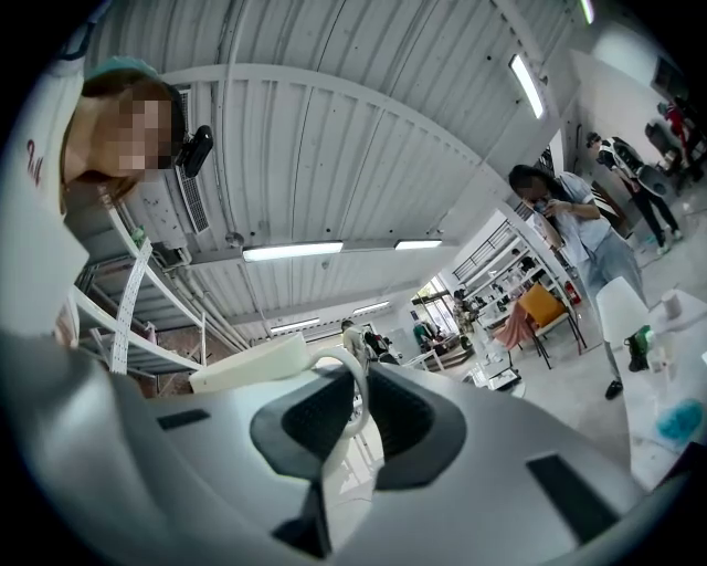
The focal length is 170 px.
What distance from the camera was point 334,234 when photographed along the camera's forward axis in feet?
8.163

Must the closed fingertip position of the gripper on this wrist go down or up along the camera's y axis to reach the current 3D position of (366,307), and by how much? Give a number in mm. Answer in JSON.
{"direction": "down", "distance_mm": 726}

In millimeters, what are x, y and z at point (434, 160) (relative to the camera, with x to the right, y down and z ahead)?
(1077, -1707, 1939)

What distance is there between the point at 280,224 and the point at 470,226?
4.336m

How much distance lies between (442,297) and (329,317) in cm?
470.9

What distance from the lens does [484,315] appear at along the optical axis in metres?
3.454

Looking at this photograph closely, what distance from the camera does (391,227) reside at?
283.0 centimetres

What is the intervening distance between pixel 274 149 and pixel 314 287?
266.2cm

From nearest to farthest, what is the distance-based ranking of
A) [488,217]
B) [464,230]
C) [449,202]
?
[449,202] < [488,217] < [464,230]

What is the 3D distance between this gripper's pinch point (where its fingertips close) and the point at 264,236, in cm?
235.3

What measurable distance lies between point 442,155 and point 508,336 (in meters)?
2.790

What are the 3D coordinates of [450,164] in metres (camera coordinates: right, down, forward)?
(1.396, -1.788, 2.045)

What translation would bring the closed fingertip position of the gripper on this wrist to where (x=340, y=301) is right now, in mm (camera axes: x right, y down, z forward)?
(-456, 468, 4177)

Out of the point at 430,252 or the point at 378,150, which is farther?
the point at 430,252

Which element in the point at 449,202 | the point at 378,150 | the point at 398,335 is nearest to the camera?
the point at 378,150

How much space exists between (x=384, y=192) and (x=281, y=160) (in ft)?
4.611

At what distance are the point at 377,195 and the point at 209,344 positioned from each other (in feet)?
13.065

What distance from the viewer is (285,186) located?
5.243 feet

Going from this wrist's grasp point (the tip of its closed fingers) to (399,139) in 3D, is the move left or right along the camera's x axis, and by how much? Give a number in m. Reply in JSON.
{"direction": "right", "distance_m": 0.480}

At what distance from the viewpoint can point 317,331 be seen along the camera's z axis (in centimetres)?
530.9

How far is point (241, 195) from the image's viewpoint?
1.449 metres

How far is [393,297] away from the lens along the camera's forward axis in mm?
5538

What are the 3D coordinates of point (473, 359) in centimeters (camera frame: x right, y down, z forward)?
(291.2, 199.8, 351.1)

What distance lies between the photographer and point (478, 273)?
3616mm

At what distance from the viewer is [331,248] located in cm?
213.9

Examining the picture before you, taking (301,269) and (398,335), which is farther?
(398,335)

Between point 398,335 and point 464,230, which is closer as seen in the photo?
point 464,230
